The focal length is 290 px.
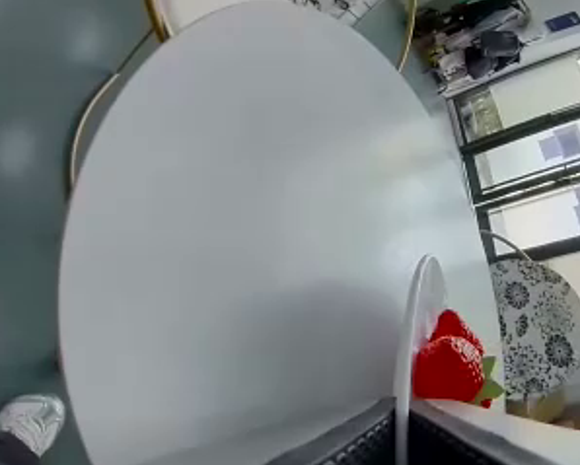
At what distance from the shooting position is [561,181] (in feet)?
6.71

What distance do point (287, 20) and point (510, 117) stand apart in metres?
3.64

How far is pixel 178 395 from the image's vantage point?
7.4 cm

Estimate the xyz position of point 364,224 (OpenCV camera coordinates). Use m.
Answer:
(0.041, -0.005, 0.163)

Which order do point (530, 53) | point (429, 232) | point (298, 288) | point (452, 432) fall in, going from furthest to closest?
point (530, 53), point (429, 232), point (298, 288), point (452, 432)

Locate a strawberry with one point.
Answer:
[448,362]

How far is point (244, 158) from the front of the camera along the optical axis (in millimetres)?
114

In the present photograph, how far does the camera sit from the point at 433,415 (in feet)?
0.25

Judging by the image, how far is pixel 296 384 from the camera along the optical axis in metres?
0.10

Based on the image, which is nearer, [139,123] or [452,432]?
[452,432]

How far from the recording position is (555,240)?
6.565 ft

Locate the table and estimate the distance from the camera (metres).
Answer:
[242,213], 0.108 metres

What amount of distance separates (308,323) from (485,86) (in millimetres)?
4044

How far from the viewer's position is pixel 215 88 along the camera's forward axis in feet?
0.37

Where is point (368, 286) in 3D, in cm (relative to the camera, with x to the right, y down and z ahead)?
(4.0, 2.9, 15.0)

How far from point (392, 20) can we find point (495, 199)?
2.17m

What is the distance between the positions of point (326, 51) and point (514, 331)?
2.630ft

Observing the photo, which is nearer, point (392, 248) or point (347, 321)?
point (347, 321)

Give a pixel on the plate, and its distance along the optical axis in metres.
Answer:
(405, 434), 0.082 metres

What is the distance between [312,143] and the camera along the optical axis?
0.15 metres
